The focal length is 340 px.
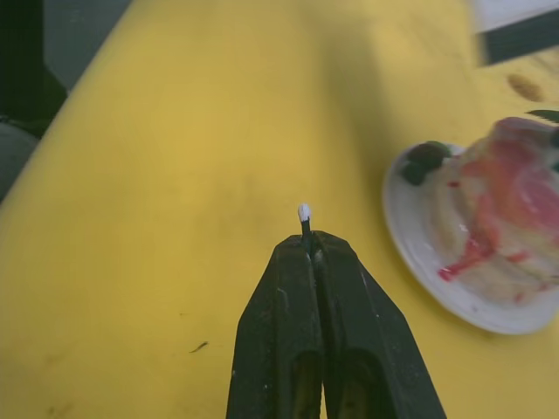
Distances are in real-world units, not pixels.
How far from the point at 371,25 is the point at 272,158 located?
0.587 ft

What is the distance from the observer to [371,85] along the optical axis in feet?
0.805

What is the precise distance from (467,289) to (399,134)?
0.360 ft

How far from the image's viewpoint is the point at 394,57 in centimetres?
27.2

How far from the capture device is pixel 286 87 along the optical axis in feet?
0.701

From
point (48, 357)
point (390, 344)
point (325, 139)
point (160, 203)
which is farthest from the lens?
point (325, 139)

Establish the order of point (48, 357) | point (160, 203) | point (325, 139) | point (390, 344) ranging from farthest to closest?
point (325, 139)
point (160, 203)
point (48, 357)
point (390, 344)

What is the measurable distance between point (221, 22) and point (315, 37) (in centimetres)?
6.9

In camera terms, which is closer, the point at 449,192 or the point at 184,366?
the point at 184,366

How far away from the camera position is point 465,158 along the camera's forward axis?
0.555 feet

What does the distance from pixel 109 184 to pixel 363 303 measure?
12.7 cm

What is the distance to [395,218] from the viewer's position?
0.180 metres

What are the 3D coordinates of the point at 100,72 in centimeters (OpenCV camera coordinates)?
(-9.4, -7.0, 17.8)

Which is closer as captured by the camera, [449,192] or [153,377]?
[153,377]

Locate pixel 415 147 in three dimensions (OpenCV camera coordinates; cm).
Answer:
(8.1, -3.6, 20.5)

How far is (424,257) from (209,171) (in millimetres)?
115

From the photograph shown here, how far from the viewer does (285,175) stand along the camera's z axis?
0.180 m

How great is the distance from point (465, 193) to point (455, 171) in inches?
0.59

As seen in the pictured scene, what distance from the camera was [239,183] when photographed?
0.169 m

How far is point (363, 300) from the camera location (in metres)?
0.066

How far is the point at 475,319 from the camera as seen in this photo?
0.534ft

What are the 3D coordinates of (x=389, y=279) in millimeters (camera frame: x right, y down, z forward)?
(56, 37, 172)

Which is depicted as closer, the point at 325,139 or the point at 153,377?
the point at 153,377
